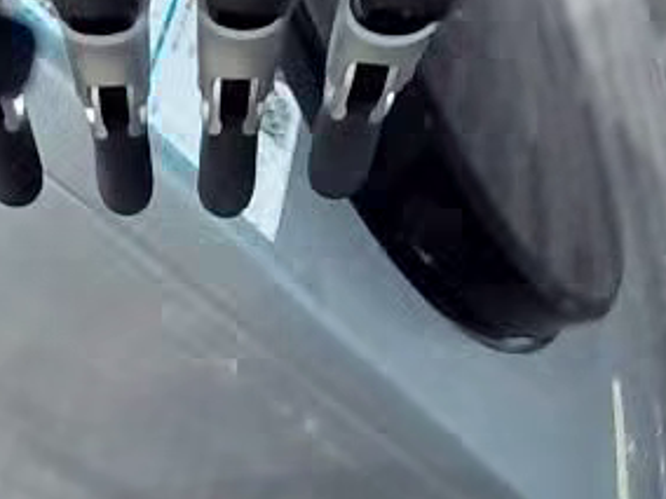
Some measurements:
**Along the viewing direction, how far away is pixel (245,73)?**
14.2 cm from the camera.

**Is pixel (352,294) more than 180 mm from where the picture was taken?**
Yes

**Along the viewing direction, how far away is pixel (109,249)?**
Somewhere near 21.6 cm.

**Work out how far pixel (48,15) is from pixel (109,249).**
Close to 7.2 cm.

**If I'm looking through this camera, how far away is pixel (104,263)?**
It's roughly 22.3 cm from the lens.

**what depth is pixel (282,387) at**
Roughly 27.6 cm.

